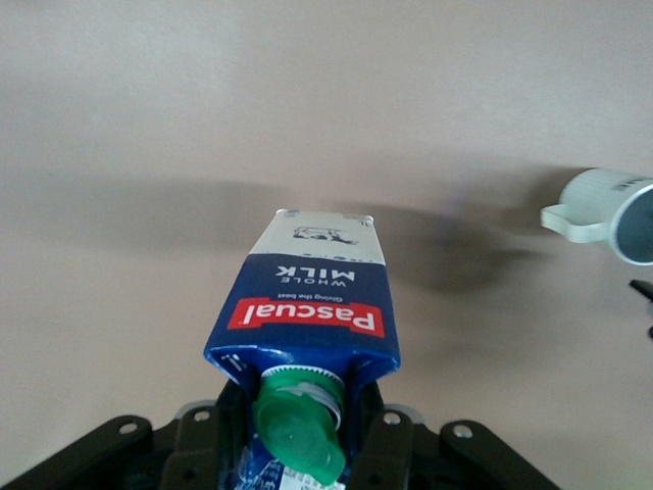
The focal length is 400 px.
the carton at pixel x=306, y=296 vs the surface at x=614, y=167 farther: the surface at x=614, y=167
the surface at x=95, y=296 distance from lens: 0.49 m
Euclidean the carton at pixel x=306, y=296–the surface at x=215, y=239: 0.32 m
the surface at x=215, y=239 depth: 0.46 m
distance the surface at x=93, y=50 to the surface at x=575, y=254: 0.58 m
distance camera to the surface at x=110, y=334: 0.50 m
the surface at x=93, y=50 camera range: 0.39 m
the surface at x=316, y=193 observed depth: 0.45 m
